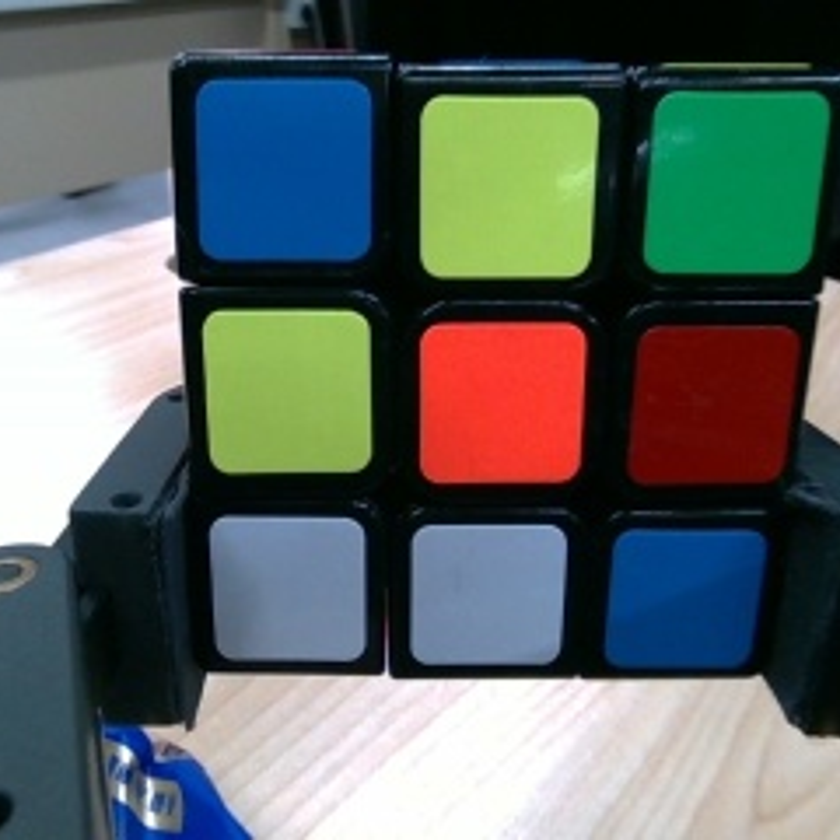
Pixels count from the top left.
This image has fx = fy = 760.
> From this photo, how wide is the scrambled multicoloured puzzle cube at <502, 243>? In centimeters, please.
approx. 5.9 centimeters
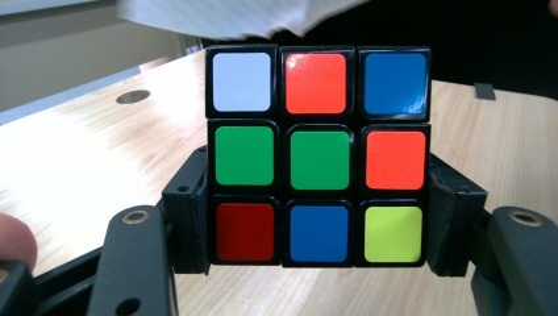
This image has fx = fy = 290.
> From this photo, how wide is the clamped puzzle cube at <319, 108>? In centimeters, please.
approx. 5.8 centimeters
